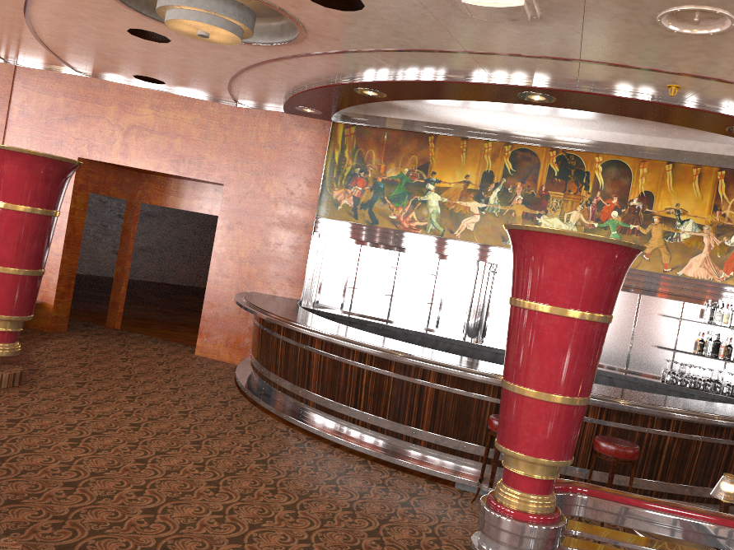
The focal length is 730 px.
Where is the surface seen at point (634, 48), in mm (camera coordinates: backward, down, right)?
(-5073, -1589, 1875)

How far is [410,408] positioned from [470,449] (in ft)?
2.12

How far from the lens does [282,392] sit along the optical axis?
7.82m

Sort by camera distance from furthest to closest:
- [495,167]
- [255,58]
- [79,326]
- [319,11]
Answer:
[79,326] → [495,167] → [255,58] → [319,11]

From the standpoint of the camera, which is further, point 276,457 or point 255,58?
point 255,58

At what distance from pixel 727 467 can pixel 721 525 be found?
4.68 meters

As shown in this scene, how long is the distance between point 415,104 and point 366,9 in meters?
4.02

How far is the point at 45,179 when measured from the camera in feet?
8.67

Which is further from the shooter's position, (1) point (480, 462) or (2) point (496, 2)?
(1) point (480, 462)

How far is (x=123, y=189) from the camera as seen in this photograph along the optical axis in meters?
11.1

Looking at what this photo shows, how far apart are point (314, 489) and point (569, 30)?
3.84 meters

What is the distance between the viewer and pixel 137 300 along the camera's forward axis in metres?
15.9

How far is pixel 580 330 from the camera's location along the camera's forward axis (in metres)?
1.88

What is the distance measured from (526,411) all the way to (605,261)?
442 millimetres

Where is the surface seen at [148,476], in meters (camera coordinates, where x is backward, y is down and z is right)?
(-5.32, 1.46, -1.58)

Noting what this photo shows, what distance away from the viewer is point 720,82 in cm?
548

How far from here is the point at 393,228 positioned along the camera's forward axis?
976cm

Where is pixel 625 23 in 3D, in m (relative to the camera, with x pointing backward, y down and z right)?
(-4.64, -1.61, 1.66)

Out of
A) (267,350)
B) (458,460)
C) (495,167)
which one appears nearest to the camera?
(458,460)

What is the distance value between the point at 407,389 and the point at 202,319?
465cm

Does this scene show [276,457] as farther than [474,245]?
No

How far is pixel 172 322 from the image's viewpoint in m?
13.5

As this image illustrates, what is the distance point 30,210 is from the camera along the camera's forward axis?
2.63m
